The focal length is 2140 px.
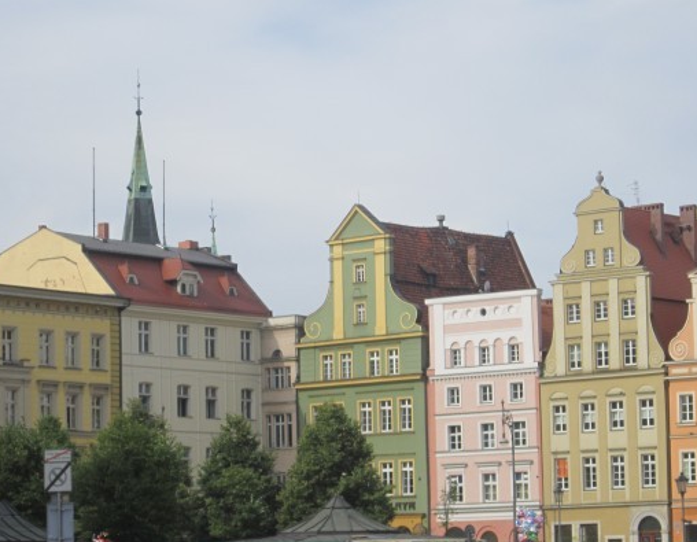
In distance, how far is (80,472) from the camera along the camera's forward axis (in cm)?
7514

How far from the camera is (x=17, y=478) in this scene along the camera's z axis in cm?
7466

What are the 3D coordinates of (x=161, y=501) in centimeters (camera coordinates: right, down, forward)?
(-654, 805, 7474)

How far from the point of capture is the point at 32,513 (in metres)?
73.7

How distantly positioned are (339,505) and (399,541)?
159 inches

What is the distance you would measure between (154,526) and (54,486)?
38.5 m

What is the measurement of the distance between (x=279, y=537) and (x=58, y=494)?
32709 millimetres

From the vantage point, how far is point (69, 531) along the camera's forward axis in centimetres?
3690

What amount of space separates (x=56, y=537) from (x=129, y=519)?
1478 inches

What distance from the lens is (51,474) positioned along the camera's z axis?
120 feet

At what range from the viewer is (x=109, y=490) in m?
74.1

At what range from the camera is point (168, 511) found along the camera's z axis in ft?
246

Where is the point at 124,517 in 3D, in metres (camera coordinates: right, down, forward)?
(-7.73, 8.51, 73.71)

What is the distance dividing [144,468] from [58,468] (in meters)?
38.3

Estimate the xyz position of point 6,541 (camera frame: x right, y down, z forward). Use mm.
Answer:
(-9176, 7246, 57264)

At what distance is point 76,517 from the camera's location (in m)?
74.3

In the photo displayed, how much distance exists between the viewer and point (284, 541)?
68.3m

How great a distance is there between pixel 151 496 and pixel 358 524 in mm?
8867
